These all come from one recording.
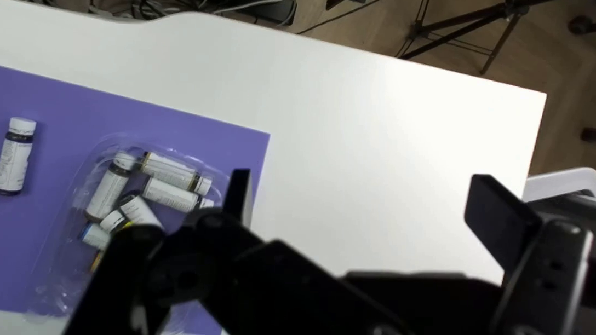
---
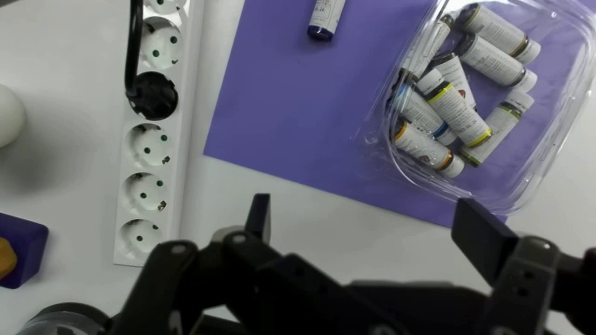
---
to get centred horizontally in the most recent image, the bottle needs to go left.
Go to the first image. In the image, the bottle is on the left.
